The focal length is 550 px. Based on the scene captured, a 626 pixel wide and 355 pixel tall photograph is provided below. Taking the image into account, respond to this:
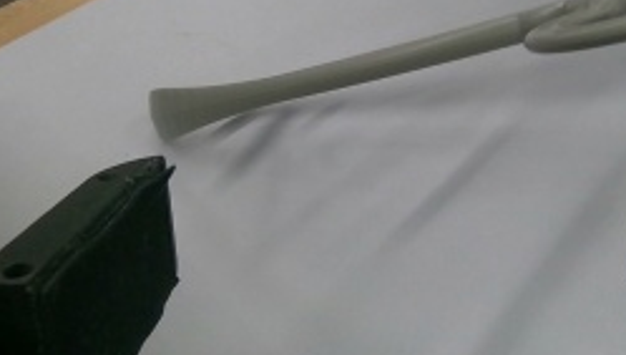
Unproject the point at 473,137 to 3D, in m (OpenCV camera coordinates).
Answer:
(0.087, -0.022, 0.289)

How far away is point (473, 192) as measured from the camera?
266 mm

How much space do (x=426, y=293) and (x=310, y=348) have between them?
0.179ft

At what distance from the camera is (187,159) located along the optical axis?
0.302 metres

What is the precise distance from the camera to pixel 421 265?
24.4 cm

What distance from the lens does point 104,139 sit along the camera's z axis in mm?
320

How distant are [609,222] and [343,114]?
148 mm

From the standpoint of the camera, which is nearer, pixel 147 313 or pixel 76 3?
pixel 147 313

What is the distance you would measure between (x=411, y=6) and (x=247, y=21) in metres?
0.115

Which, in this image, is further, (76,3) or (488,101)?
(76,3)

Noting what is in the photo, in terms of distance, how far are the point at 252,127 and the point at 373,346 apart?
144 millimetres

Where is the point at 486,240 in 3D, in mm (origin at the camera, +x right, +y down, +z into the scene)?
(80, 29, 248)

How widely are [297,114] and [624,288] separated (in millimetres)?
187

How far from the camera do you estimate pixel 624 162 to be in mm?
266

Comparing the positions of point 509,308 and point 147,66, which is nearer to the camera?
point 509,308

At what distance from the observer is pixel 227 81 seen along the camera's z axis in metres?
0.341

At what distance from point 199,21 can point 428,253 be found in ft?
0.786

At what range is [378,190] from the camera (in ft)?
0.900

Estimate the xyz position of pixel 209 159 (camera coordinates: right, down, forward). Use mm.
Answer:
(-56, -10, 300)

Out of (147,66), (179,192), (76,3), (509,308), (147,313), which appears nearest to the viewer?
(147,313)

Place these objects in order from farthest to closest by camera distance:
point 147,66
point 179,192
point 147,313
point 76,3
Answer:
point 76,3, point 147,66, point 179,192, point 147,313

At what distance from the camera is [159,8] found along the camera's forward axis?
401mm

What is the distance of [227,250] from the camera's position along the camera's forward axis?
10.31 inches
